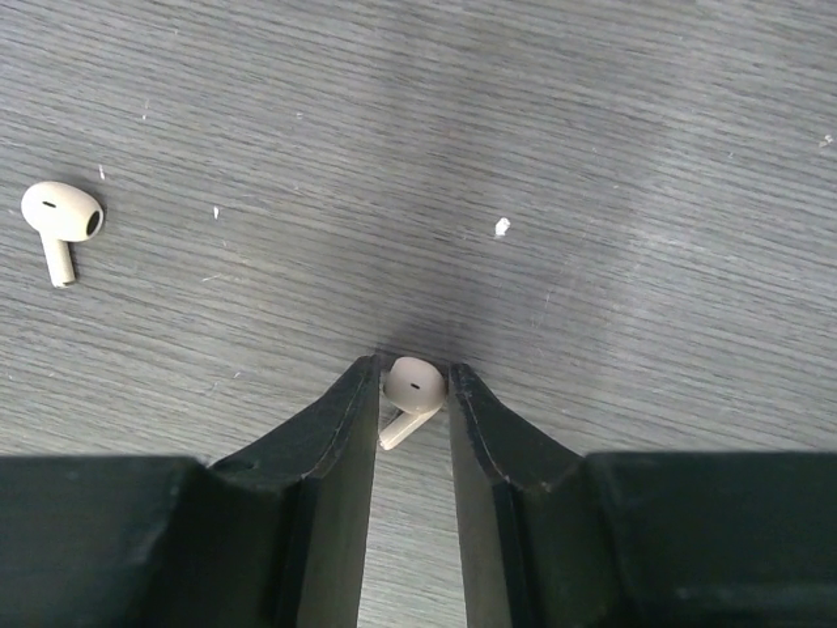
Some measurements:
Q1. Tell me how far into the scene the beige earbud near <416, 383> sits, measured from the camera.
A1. 5.7 inches

